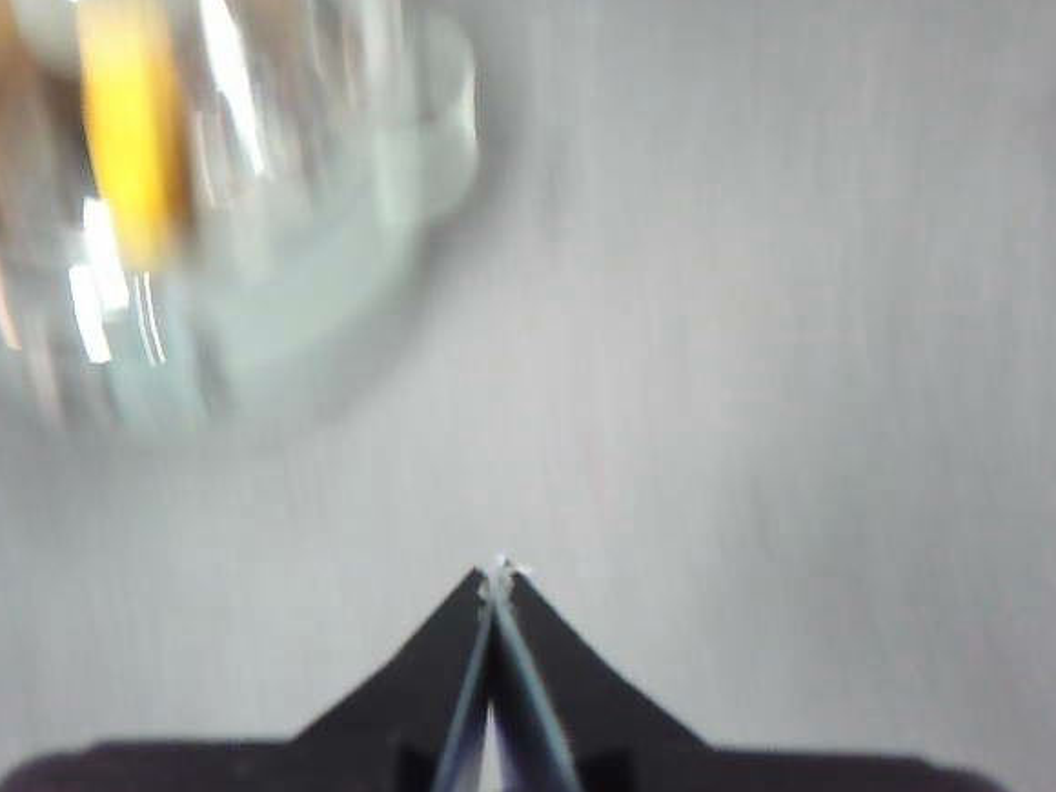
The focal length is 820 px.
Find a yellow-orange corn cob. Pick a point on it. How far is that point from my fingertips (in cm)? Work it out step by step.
Where the fingertips would meet: at (501, 587), depth ~ 13.4 cm
Yellow-orange corn cob: at (133, 122), depth ~ 39.9 cm
Forward = object depth - fingertip depth = 39.9 - 13.4 = 26.5 cm
Right of the fingertips ~ -17.8 cm
Down from the fingertips ~ -17.4 cm
Straight-line distance = sqrt(forward**2 + right**2 + down**2) = sqrt(26.5**2 + (-17.8)**2 + (-17.4)**2) = 36.4 cm
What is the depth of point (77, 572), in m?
0.409
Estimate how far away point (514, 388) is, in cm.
46.0
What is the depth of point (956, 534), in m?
0.431
